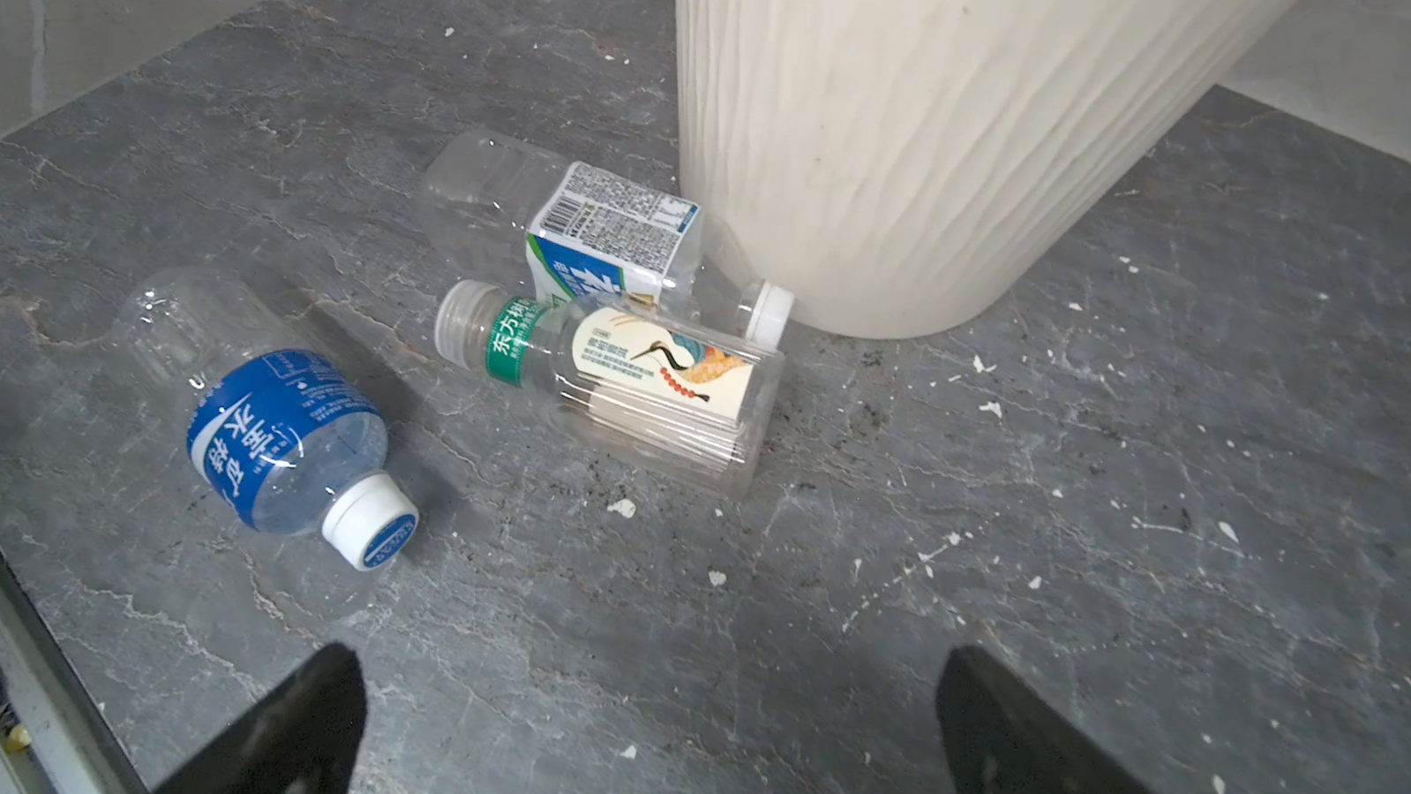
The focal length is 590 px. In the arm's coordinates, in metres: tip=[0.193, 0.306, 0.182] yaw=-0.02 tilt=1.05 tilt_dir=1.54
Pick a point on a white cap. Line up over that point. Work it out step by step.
White cap: pixel (371, 520)
Going straight down, the gripper lands at: (642, 713)
Error right in the picture ~ -0.106 m
Error up in the picture ~ 0.060 m
Picture right, in the arm's axes = (cos(yaw), sin(yaw)) = (cos(-0.02), sin(-0.02)) = (1.000, -0.020)
Picture up, in the arm's axes = (-sin(yaw), cos(yaw)) = (0.020, 1.000)
Move = error right * picture right + error up * picture up = -0.106 * (1.000, -0.020) + 0.060 * (0.020, 1.000) = (-0.105, 0.062) m
Target = tip + move = (0.193, 0.306) + (-0.105, 0.062) = (0.088, 0.368) m
Distance to move = sqrt((-0.105)**2 + 0.062**2) = 0.122 m
Lined up before the move (within 0.02 m)? 0.122 >= 0.02, so no
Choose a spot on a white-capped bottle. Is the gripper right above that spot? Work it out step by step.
White-capped bottle: pixel (547, 226)
Going straight down, the gripper lands at: (642, 713)
Error right in the picture ~ -0.046 m
Error up in the picture ~ 0.185 m
Picture right, in the arm's axes = (cos(yaw), sin(yaw)) = (cos(-0.02), sin(-0.02)) = (1.000, -0.020)
Picture up, in the arm's axes = (-sin(yaw), cos(yaw)) = (0.020, 1.000)
Move = error right * picture right + error up * picture up = -0.046 * (1.000, -0.020) + 0.185 * (0.020, 1.000) = (-0.042, 0.186) m
Target = tip + move = (0.193, 0.306) + (-0.042, 0.186) = (0.151, 0.492) m
Distance to move = sqrt((-0.042)**2 + 0.186**2) = 0.191 m
Lined up (within 0.02 m)? 0.191 >= 0.02, so no
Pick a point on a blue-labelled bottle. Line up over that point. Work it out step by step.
Blue-labelled bottle: pixel (282, 432)
Going straight down, the gripper lands at: (642, 713)
Error right in the picture ~ -0.141 m
Error up in the picture ~ 0.088 m
Picture right, in the arm's axes = (cos(yaw), sin(yaw)) = (cos(-0.02), sin(-0.02)) = (1.000, -0.020)
Picture up, in the arm's axes = (-sin(yaw), cos(yaw)) = (0.020, 1.000)
Move = error right * picture right + error up * picture up = -0.141 * (1.000, -0.020) + 0.088 * (0.020, 1.000) = (-0.139, 0.091) m
Target = tip + move = (0.193, 0.306) + (-0.139, 0.091) = (0.054, 0.397) m
Distance to move = sqrt((-0.139)**2 + 0.091**2) = 0.166 m
Lined up before the move (within 0.02 m)? 0.166 >= 0.02, so no
